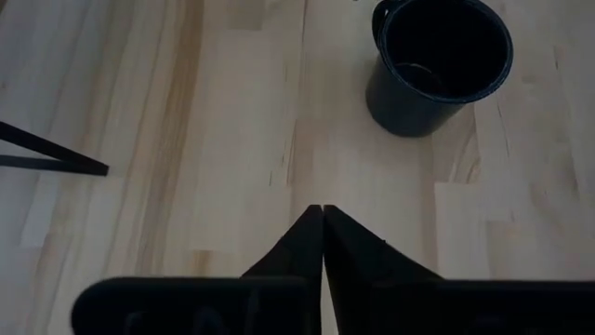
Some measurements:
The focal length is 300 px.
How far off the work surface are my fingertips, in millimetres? 176 millimeters
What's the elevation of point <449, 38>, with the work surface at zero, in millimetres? 57 millimeters
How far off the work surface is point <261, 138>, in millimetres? 0 millimeters
